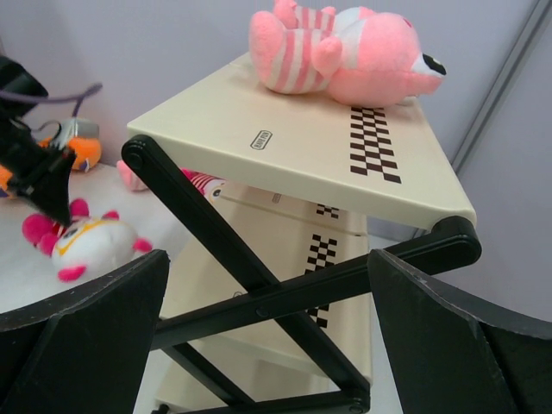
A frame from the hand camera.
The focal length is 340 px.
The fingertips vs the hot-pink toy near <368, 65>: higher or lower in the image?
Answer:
lower
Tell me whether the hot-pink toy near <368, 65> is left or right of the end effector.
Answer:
right
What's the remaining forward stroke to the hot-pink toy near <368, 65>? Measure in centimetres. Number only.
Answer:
21.4
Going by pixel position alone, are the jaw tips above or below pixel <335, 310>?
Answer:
above
